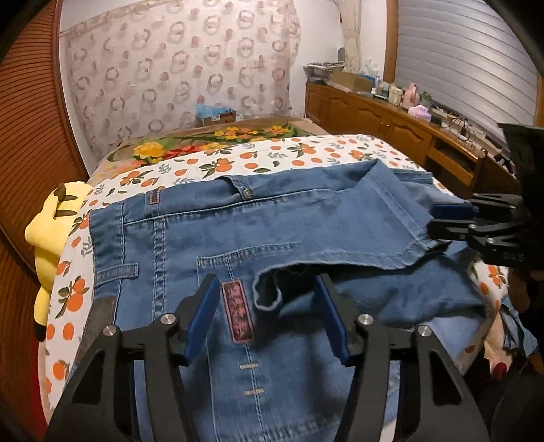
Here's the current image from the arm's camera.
Q1. open gripper how much for the red woven label, in metres?
A1. 0.016 m

Q2. Tell me the distance from the camera to the bed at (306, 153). [metres]
A2. 0.357 m

Q3. I'm trying to tell which is farther from the camera, the red woven label or the metal button.
A3. the metal button

